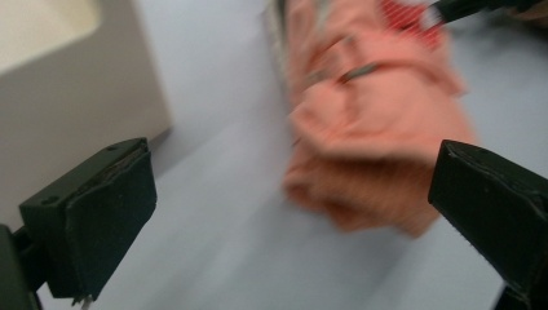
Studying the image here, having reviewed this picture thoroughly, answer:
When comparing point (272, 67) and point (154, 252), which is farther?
point (272, 67)

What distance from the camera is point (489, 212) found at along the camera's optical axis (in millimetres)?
63

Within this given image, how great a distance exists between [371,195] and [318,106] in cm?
3.9

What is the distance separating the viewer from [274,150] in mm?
196

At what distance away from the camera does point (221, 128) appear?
0.198 m

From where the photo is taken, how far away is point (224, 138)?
0.637 ft

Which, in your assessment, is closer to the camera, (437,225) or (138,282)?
(138,282)

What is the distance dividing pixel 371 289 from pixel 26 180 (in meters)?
0.189

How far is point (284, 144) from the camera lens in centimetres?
20.0

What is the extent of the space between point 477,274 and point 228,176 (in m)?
0.173

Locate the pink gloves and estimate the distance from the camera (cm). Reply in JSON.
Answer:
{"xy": [375, 122], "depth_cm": 9.5}

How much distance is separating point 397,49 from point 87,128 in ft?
0.475

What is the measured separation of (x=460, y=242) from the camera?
18.8cm

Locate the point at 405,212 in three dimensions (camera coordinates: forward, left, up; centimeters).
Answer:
(11.6, -5.4, -2.4)

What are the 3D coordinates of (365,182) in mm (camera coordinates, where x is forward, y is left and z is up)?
(104, -34, -10)

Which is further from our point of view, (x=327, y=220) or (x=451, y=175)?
(x=327, y=220)

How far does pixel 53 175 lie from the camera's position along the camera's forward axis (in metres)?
0.132

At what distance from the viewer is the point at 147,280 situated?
0.148m
